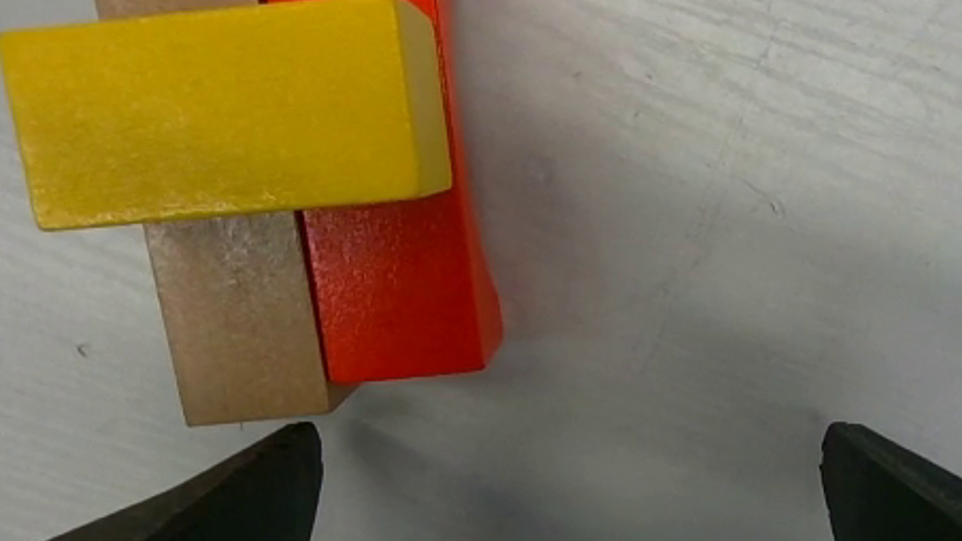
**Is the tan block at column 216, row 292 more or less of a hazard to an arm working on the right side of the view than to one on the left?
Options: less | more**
less

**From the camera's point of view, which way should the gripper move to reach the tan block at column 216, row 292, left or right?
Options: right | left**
left

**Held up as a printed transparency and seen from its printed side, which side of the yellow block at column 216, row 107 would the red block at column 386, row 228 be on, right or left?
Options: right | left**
right

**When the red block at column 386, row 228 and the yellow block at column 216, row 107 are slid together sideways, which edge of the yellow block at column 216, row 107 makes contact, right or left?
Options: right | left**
right

